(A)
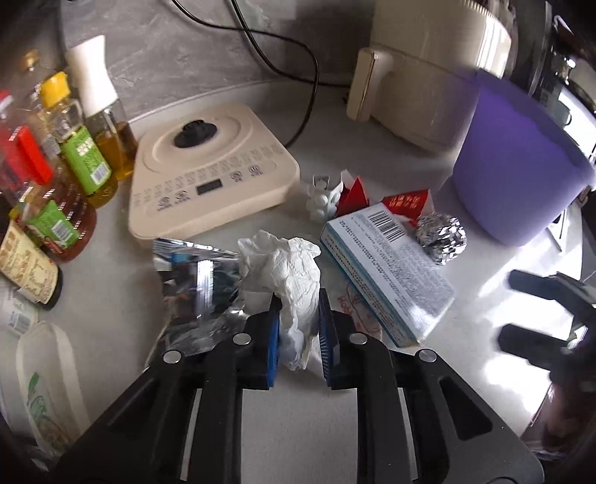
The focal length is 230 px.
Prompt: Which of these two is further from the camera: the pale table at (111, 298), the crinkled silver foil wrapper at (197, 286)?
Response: the pale table

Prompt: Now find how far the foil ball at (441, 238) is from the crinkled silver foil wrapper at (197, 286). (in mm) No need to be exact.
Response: 178 mm

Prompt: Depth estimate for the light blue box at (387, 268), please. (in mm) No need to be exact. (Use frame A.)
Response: 144 mm

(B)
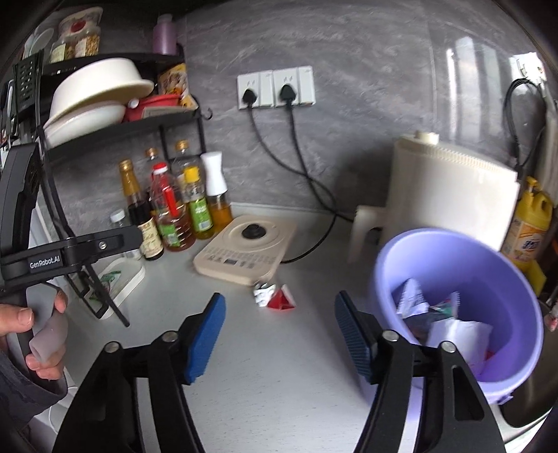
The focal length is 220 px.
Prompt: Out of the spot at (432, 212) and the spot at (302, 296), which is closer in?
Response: the spot at (432, 212)

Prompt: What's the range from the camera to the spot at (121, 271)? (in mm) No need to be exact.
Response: 395 mm

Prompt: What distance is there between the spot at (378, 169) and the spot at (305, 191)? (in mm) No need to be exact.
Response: 180 mm

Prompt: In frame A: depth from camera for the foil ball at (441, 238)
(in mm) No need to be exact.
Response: 156 mm

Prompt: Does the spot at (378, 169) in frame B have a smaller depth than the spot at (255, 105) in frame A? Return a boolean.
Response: false

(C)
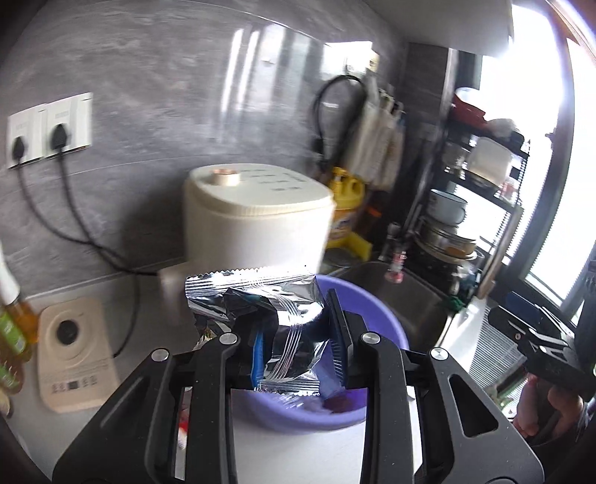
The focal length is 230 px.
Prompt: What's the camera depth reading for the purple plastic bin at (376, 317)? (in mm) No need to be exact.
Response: 265 mm

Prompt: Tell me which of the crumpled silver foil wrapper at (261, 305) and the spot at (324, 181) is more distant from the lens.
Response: the spot at (324, 181)

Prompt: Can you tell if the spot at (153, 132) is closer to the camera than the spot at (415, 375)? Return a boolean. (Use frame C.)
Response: false

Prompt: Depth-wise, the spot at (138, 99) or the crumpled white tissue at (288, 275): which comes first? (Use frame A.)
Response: the crumpled white tissue at (288, 275)

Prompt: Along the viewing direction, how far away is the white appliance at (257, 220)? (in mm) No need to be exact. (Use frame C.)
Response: 237 mm

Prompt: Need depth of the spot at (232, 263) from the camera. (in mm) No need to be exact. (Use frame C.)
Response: 258 mm

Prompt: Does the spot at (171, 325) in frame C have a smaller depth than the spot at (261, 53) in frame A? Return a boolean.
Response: false

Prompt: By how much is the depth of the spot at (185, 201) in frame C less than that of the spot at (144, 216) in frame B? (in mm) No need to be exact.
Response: 117 mm

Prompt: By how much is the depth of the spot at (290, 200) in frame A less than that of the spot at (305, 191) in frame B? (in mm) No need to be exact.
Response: 276 mm

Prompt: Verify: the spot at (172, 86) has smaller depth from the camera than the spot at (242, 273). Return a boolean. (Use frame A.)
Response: false

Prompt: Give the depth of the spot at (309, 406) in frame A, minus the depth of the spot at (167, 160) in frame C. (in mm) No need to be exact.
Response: -213 mm

